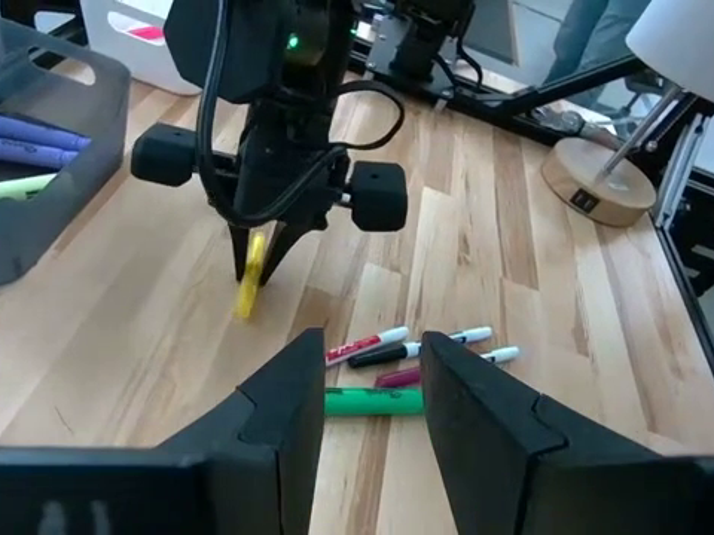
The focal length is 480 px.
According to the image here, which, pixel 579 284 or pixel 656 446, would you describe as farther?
pixel 579 284

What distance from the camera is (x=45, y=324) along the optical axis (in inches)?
12.12

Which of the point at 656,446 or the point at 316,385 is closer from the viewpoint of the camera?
the point at 316,385

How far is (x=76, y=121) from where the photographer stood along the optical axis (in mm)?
416

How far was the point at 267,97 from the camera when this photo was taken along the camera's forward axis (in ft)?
0.890

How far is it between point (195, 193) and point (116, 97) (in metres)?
0.099

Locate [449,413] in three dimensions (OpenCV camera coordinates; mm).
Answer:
(17, 26, 87)

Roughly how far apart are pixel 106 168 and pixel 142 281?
0.113m

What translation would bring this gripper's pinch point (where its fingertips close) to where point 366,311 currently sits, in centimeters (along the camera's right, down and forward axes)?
(0.2, 1.6, 29.1)

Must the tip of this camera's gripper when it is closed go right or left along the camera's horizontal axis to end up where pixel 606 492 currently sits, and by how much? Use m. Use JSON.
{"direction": "right", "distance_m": 0.019}

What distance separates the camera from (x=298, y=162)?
0.316 metres

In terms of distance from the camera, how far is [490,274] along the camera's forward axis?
480 mm

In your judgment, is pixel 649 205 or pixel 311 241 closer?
pixel 311 241

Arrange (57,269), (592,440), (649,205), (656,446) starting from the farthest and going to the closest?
(649,205), (656,446), (57,269), (592,440)

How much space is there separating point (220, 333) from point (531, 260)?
0.334m

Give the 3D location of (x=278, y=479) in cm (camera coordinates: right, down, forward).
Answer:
(-0.9, 2.5, 5.6)

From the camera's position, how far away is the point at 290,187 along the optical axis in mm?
307

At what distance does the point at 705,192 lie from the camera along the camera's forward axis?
716mm

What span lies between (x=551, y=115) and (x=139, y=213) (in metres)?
0.582

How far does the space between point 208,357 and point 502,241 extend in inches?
13.10

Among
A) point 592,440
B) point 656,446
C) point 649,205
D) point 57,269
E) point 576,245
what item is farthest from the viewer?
point 649,205

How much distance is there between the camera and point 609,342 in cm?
46.7

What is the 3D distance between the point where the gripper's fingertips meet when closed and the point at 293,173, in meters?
0.226

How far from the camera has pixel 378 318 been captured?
40.0 cm

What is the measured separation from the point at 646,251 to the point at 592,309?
16.5cm

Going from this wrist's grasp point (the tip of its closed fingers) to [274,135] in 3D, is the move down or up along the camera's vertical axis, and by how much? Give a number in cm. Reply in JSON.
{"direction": "up", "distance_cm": 10.4}

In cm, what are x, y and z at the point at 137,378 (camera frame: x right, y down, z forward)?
(-14.2, 7.2, 30.5)
